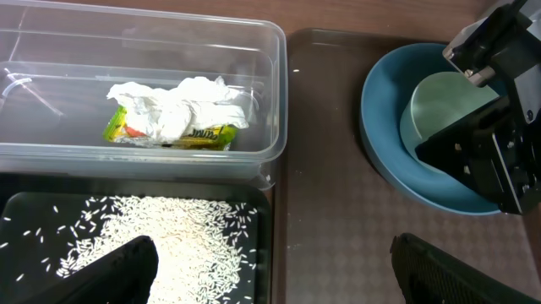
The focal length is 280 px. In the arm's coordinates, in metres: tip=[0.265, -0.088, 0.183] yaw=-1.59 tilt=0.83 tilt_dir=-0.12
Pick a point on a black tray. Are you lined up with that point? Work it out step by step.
Black tray: pixel (34, 210)
Where the gripper would land if it went straight down: (248, 255)
Error right in the picture: about -0.211 m
Error up in the picture: about 0.037 m
Picture right, in the arm's axes = (cos(yaw), sin(yaw)) = (cos(-1.59), sin(-1.59)) = (-0.019, -1.000)
Picture up, in the arm's axes = (-sin(yaw), cos(yaw)) = (1.000, -0.019)
Move = error right * picture right + error up * picture up = -0.211 * (-0.019, -1.000) + 0.037 * (1.000, -0.019) = (0.041, 0.210) m
Goal = tip + move = (0.265, -0.088) + (0.041, 0.210) = (0.306, 0.122) m
Distance to move = sqrt(0.041^2 + 0.210^2) = 0.214 m
Lined up (within 0.02 m)? 0.214 >= 0.02, so no
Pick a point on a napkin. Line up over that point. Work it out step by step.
Napkin: pixel (183, 106)
Where the gripper would land if it went straight down: (248, 255)
Error right in the picture: about -0.071 m
Error up in the picture: about 0.132 m
Picture right, in the arm's axes = (cos(yaw), sin(yaw)) = (cos(-1.59), sin(-1.59)) = (-0.019, -1.000)
Picture up, in the arm's axes = (-sin(yaw), cos(yaw)) = (1.000, -0.019)
Move = error right * picture right + error up * picture up = -0.071 * (-0.019, -1.000) + 0.132 * (1.000, -0.019) = (0.133, 0.068) m
Goal = tip + move = (0.265, -0.088) + (0.133, 0.068) = (0.398, -0.020) m
Distance to move = sqrt(0.133^2 + 0.068^2) = 0.149 m
Already lined up (within 0.02 m)? 0.149 >= 0.02, so no
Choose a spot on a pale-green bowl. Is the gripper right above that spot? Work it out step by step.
Pale-green bowl: pixel (444, 106)
Where the gripper would land if it went straight down: (248, 255)
Error right in the picture: about 0.222 m
Error up in the picture: about 0.166 m
Picture right, in the arm's axes = (cos(yaw), sin(yaw)) = (cos(-1.59), sin(-1.59)) = (-0.019, -1.000)
Picture up, in the arm's axes = (-sin(yaw), cos(yaw)) = (1.000, -0.019)
Move = error right * picture right + error up * picture up = 0.222 * (-0.019, -1.000) + 0.166 * (1.000, -0.019) = (0.162, -0.225) m
Goal = tip + move = (0.265, -0.088) + (0.162, -0.225) = (0.427, -0.313) m
Distance to move = sqrt(0.162^2 + (-0.225)^2) = 0.277 m
Lined up (within 0.02 m)? 0.277 >= 0.02, so no
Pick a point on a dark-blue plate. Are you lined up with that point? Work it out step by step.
Dark-blue plate: pixel (385, 127)
Where the gripper would land if it went straight down: (248, 255)
Error right in the picture: about 0.154 m
Error up in the picture: about 0.144 m
Picture right, in the arm's axes = (cos(yaw), sin(yaw)) = (cos(-1.59), sin(-1.59)) = (-0.019, -1.000)
Picture up, in the arm's axes = (-sin(yaw), cos(yaw)) = (1.000, -0.019)
Move = error right * picture right + error up * picture up = 0.154 * (-0.019, -1.000) + 0.144 * (1.000, -0.019) = (0.141, -0.157) m
Goal = tip + move = (0.265, -0.088) + (0.141, -0.157) = (0.406, -0.245) m
Distance to move = sqrt(0.141^2 + (-0.157)^2) = 0.211 m
Lined up (within 0.02 m)? 0.211 >= 0.02, so no
